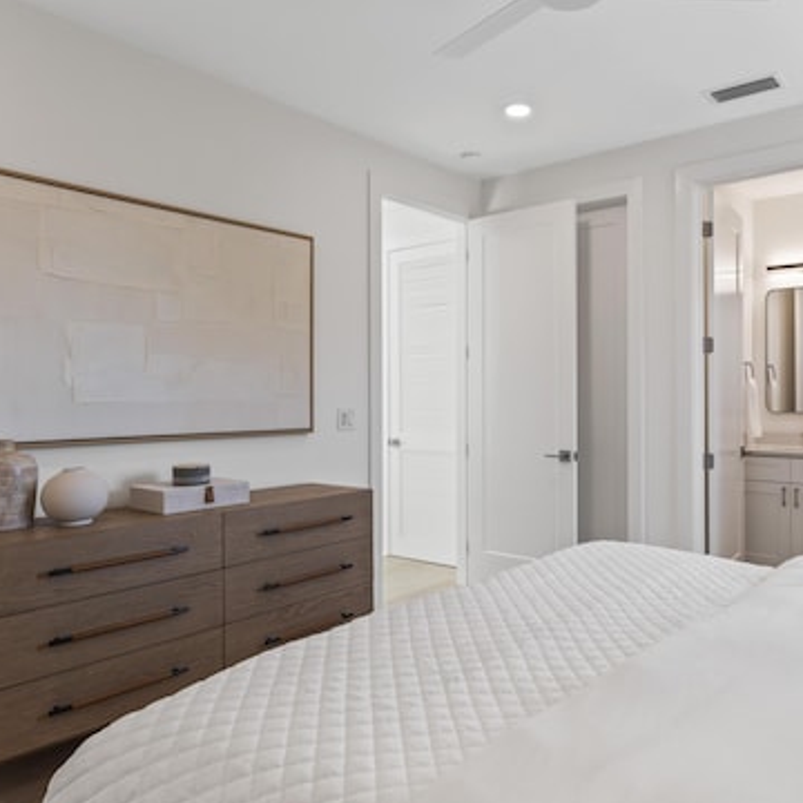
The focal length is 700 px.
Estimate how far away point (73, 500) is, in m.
2.195
